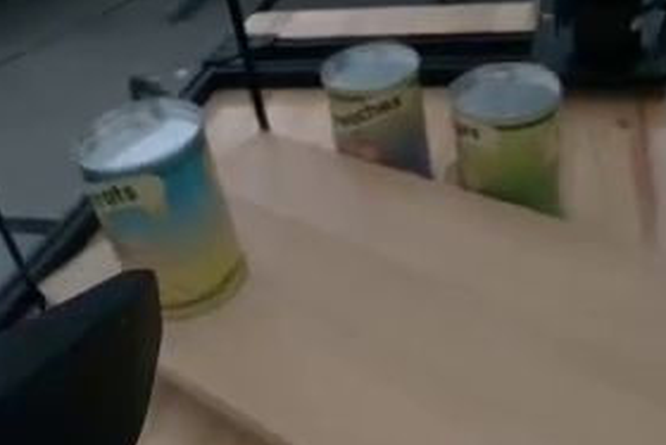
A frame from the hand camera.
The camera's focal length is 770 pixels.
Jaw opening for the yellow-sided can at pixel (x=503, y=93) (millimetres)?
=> 60 mm
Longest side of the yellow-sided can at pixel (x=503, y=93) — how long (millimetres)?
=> 85 mm
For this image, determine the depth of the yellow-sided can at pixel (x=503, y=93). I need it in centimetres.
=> 46 cm
